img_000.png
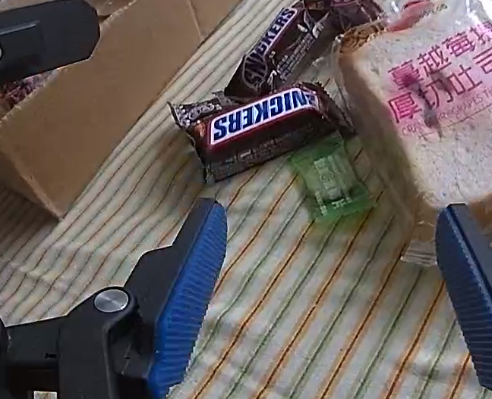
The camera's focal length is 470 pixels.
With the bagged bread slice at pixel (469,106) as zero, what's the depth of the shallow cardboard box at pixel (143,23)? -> 3 inches
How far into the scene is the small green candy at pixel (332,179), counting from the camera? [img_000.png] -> 7 inches
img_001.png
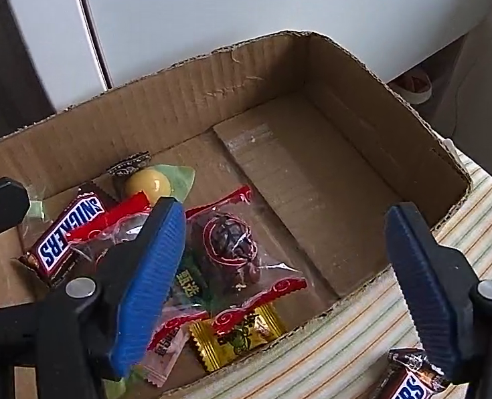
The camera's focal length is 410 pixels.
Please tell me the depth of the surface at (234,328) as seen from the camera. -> 9 inches
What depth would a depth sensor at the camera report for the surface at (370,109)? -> 10 inches
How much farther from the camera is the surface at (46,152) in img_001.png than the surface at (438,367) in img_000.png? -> 4 inches
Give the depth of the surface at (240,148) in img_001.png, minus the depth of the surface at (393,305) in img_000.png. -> 5 inches
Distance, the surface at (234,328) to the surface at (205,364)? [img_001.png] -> 1 inch
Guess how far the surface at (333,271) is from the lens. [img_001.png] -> 9 inches
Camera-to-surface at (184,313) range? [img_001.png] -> 9 inches
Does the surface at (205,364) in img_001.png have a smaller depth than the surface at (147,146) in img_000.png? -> yes
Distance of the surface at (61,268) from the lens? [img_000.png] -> 8 inches
